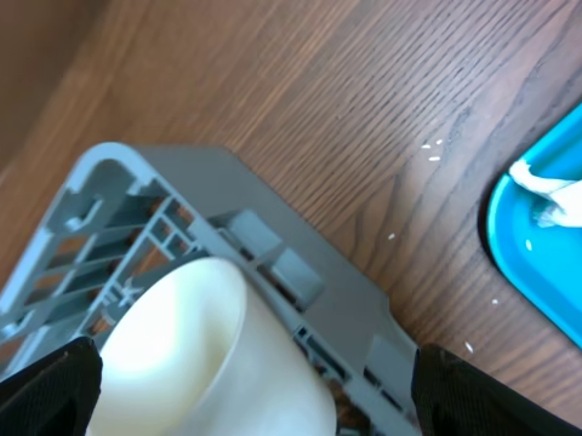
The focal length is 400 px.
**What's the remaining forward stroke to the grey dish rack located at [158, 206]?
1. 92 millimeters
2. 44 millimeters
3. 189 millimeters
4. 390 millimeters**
3. 189 millimeters

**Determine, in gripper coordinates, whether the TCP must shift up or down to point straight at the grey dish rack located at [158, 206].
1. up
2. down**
2. down

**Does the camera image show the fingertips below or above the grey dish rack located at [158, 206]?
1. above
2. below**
2. below

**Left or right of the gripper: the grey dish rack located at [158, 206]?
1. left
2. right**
1. left

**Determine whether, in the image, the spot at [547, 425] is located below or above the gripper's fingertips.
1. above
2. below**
2. below

